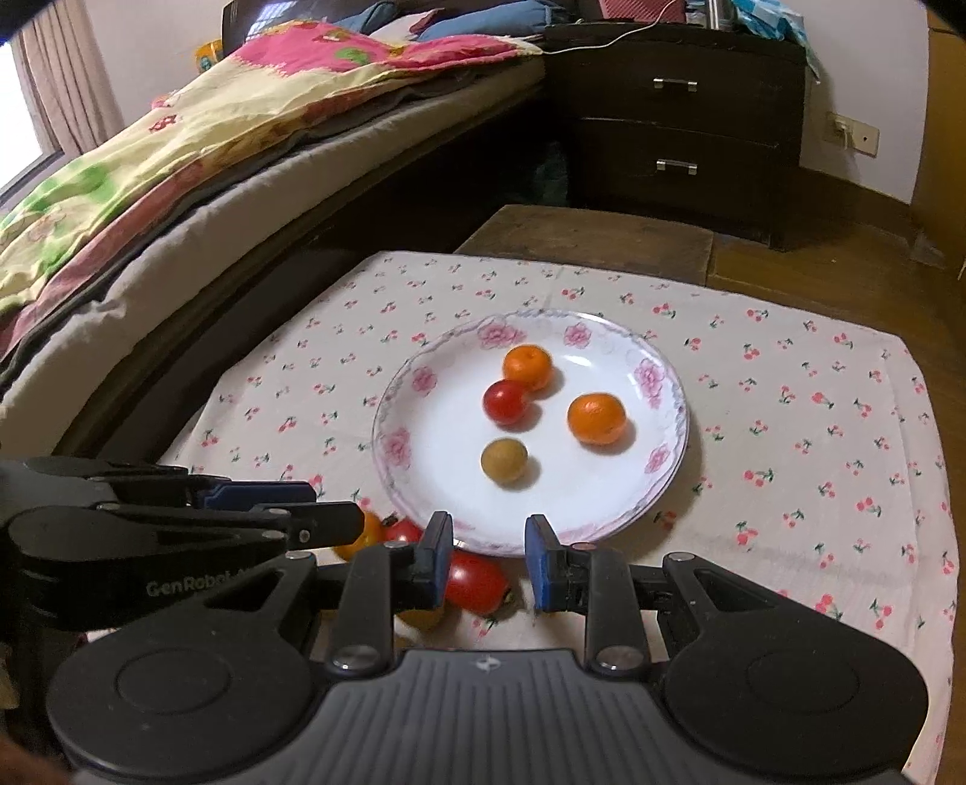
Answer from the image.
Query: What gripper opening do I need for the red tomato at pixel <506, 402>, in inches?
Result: Approximately 1.1 inches.
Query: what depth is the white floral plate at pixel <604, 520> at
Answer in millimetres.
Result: It's roughly 215 millimetres from the lens.
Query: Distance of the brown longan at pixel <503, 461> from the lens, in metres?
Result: 0.246 metres or so.
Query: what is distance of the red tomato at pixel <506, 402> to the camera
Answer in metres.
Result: Approximately 0.275 metres.
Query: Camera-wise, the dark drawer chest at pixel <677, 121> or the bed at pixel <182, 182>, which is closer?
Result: The bed is closer to the camera.
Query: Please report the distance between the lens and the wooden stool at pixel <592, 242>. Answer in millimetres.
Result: Somewhere near 458 millimetres.
